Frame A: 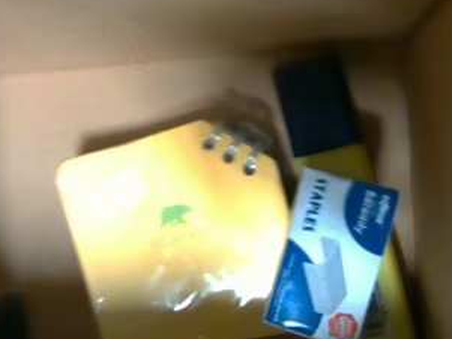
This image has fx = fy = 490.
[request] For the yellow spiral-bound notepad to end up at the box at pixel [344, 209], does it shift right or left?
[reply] right
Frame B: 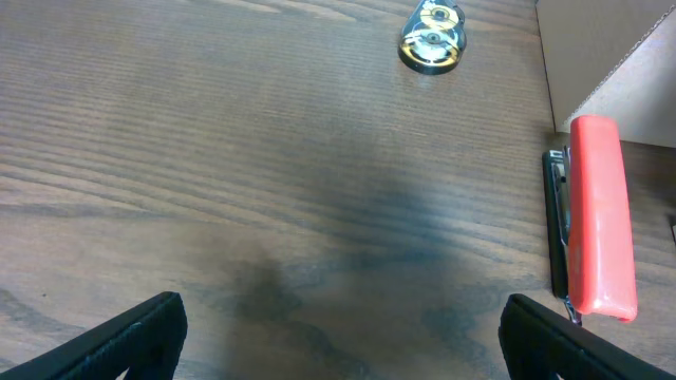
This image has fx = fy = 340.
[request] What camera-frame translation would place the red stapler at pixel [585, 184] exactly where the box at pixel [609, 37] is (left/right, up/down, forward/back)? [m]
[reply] right 0.026 metres, up 0.079 metres, forward 0.018 metres
